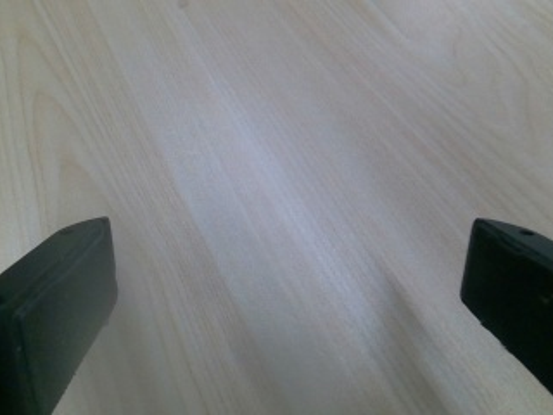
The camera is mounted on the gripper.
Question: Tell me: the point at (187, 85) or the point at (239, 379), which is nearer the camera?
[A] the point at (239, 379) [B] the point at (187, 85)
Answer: [A] the point at (239, 379)

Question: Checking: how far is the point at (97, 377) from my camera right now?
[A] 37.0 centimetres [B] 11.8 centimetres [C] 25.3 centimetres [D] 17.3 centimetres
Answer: [B] 11.8 centimetres

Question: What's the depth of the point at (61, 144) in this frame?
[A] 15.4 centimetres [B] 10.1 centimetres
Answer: [A] 15.4 centimetres

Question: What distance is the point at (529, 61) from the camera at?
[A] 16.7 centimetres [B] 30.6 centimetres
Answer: [A] 16.7 centimetres

